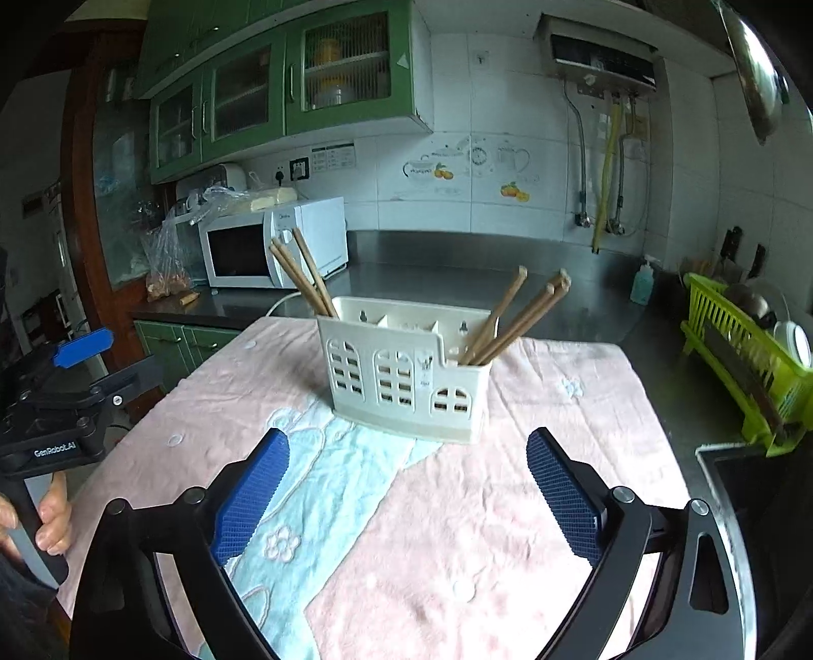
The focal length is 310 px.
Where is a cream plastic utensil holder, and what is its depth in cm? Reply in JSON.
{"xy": [396, 376], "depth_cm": 32.9}
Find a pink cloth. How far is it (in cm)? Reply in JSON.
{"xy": [464, 564], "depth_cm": 22.2}
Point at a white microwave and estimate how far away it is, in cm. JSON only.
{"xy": [235, 243], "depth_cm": 83.9}
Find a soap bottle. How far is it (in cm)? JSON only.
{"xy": [645, 278], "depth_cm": 74.1}
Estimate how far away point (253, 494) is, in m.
0.081
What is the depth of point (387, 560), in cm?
23.0
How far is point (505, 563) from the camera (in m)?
0.218
